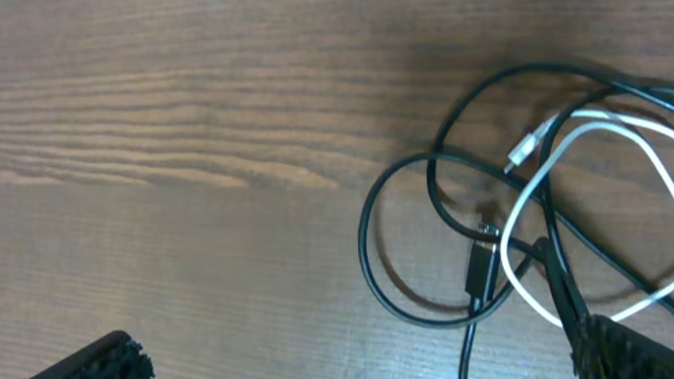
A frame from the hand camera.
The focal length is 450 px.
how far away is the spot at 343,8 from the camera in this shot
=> ~10.8in
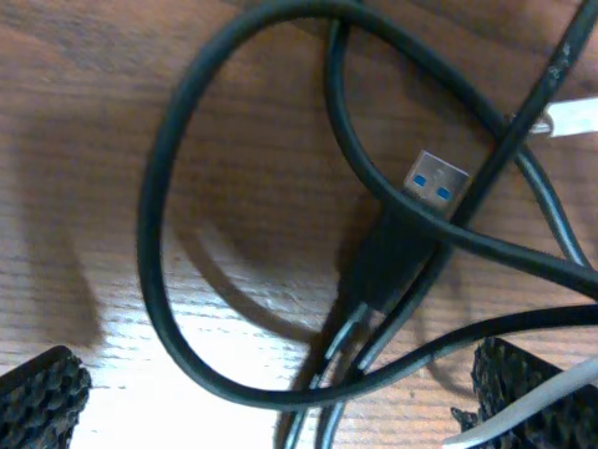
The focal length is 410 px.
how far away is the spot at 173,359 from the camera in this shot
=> ~4.0in
